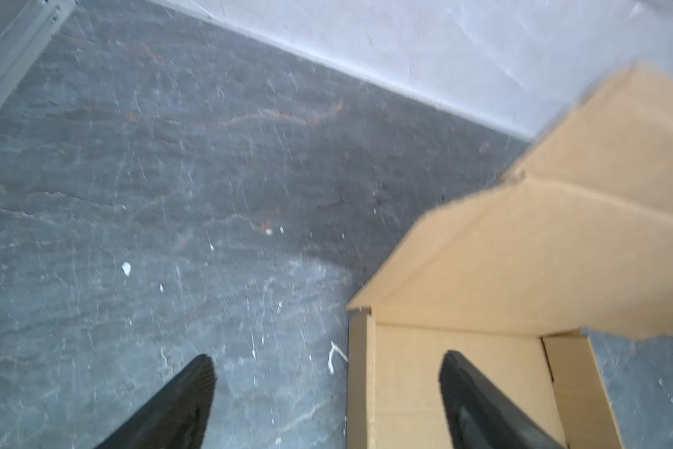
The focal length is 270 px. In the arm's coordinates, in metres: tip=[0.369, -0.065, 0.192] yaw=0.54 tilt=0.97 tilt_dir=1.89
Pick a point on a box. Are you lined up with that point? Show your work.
Box: at (583, 244)
Spot straight below the gripper: (265, 368)
Error right in the picture ≈ 0.171 m
Error up in the picture ≈ 0.064 m
Picture right, in the arm's axes = (cos(yaw), sin(yaw)) = (cos(0.54), sin(0.54)) = (0.858, 0.514)
Picture up, in the arm's axes = (-sin(yaw), cos(yaw)) = (-0.514, 0.858)
Move = error right × picture right + error up × picture up = 0.171 × (0.858, 0.514) + 0.064 × (-0.514, 0.858) = (0.114, 0.143) m
Target = tip + move = (0.369, -0.065) + (0.114, 0.143) = (0.483, 0.078) m
Length of the move = √(0.114² + 0.143²) = 0.183 m
Lined up (within 0.02 m)? 0.183 ≥ 0.02, so no
